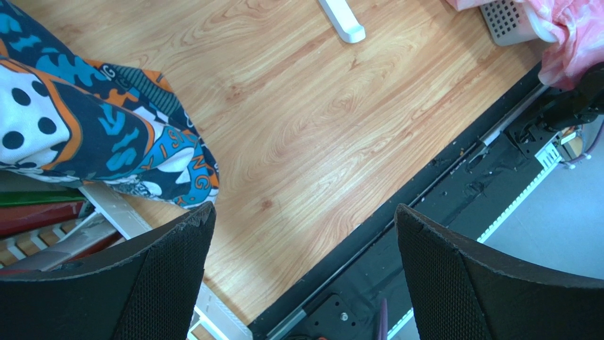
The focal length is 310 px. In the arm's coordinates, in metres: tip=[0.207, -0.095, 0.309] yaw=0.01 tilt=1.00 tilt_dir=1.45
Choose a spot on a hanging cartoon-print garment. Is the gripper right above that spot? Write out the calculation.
Hanging cartoon-print garment: pixel (85, 135)
Going straight down, the gripper lands at: (264, 208)
Gap right in the image ≈ -0.136 m
Gap up in the image ≈ 0.048 m
Image right, in the arm's axes = (cos(yaw), sin(yaw)) = (cos(0.01), sin(0.01)) = (1.000, 0.010)
Image up, in the arm's axes = (-sin(yaw), cos(yaw)) = (-0.010, 1.000)
Move = gap right × image right + gap up × image up = -0.136 × (1.000, 0.010) + 0.048 × (-0.010, 1.000) = (-0.136, 0.047) m
Goal = tip + move = (0.207, -0.095) + (-0.136, 0.047) = (0.071, -0.048) m
Length of the move = √((-0.136)² + 0.047²) = 0.144 m
Lined up (within 0.02 m)? 0.144 ≥ 0.02, so no
